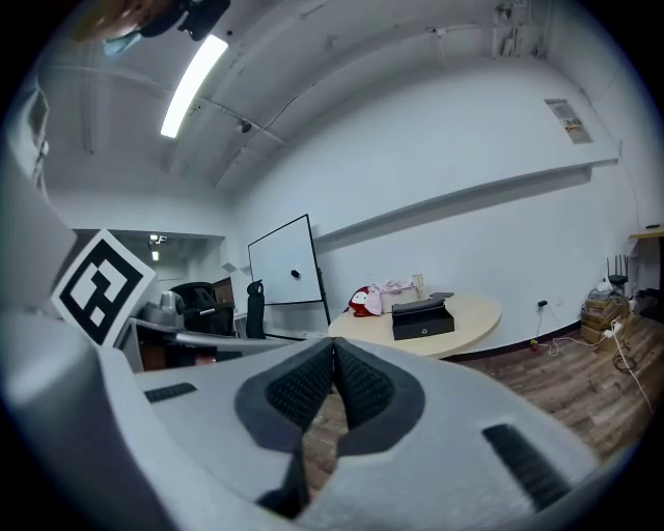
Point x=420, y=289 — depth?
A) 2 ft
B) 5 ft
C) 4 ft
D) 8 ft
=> C)
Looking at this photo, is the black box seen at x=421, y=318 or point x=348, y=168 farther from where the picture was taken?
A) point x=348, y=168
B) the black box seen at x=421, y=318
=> A)
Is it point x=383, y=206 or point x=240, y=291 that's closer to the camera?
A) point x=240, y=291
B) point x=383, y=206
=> B)
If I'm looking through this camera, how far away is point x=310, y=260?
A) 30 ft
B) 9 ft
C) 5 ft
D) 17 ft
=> C)
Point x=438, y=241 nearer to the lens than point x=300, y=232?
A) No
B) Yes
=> B)
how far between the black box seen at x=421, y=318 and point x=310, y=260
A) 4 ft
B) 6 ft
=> A)
